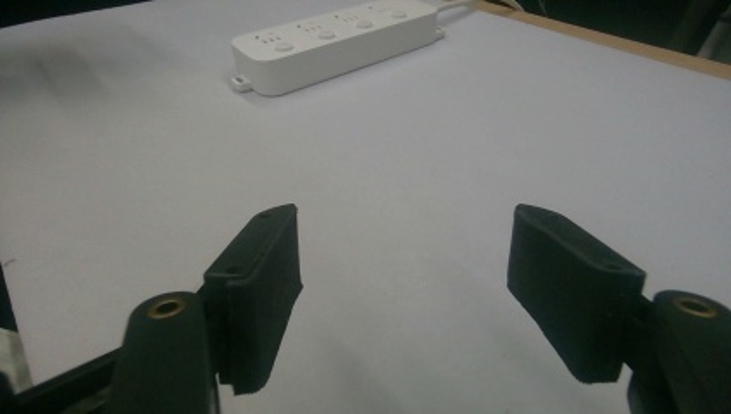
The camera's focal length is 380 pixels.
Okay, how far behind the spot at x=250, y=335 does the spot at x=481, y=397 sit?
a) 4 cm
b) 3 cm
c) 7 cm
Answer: c) 7 cm
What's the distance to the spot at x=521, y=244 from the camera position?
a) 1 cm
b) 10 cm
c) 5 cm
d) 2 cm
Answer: b) 10 cm
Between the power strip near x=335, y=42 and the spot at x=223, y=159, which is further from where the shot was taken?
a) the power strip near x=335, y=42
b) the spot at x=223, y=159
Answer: a) the power strip near x=335, y=42
